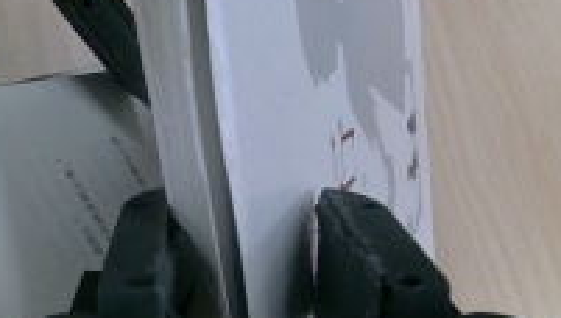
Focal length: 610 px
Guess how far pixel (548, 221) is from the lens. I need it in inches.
14.3

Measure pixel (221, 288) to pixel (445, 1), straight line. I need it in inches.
13.0

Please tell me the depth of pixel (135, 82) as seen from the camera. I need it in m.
0.174

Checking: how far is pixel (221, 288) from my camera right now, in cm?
8.9

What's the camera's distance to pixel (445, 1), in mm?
383

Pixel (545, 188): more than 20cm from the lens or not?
yes

